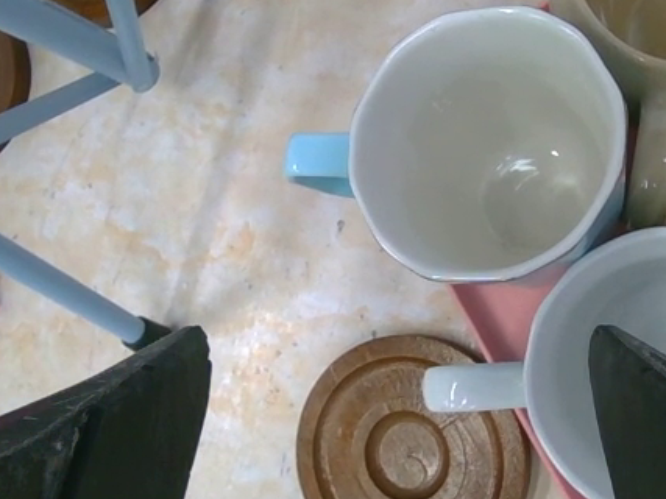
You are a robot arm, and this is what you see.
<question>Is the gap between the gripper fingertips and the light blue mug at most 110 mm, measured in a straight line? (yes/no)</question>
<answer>No.</answer>
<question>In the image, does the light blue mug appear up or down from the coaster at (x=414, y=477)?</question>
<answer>up</answer>
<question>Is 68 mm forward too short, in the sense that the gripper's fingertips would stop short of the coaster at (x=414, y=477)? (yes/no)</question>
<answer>No.</answer>
